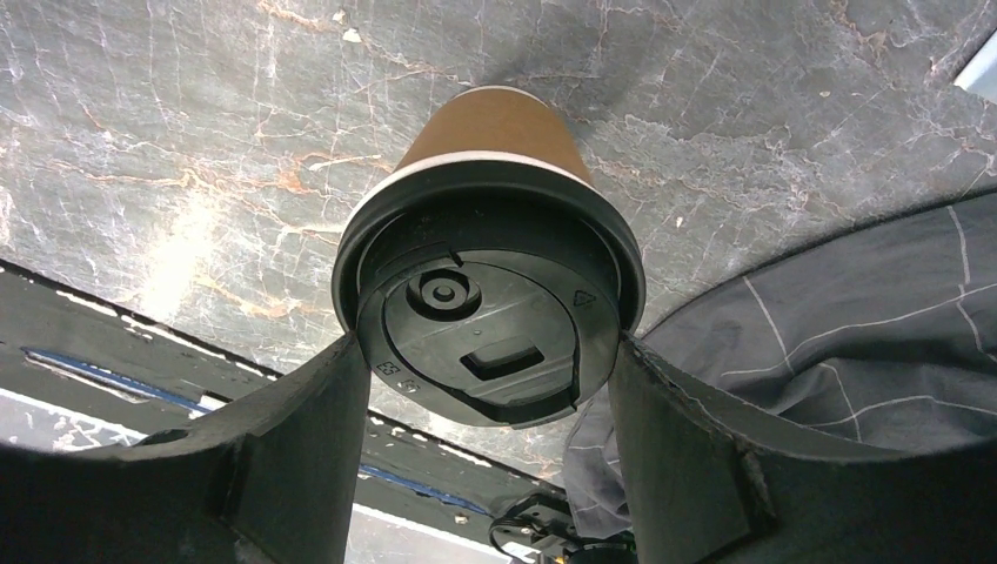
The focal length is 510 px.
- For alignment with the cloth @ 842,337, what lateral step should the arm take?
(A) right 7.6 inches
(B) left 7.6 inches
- A
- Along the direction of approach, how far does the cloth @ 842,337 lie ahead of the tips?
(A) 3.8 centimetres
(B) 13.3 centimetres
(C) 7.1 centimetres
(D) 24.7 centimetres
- C
